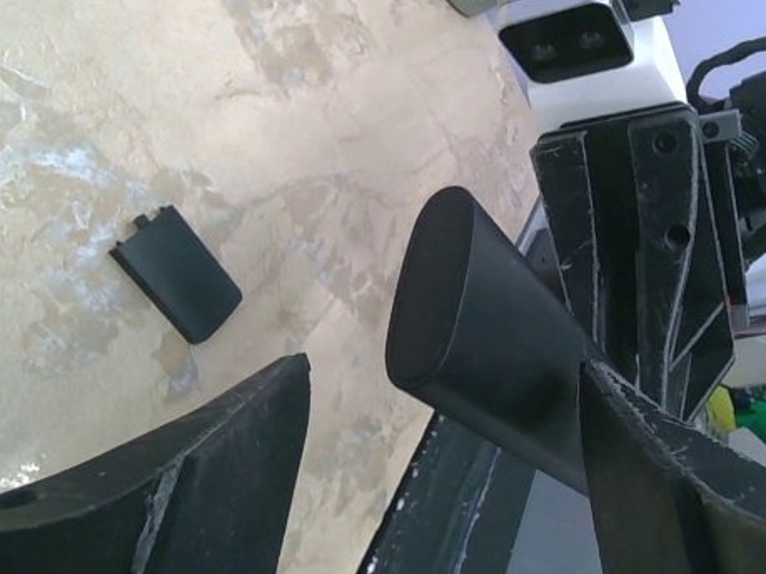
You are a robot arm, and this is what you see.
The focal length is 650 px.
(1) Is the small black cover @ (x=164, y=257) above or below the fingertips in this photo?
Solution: above
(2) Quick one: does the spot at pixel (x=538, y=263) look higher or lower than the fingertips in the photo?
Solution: higher
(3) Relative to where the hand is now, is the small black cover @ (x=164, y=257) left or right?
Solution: left
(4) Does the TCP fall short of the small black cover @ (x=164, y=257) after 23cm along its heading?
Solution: no
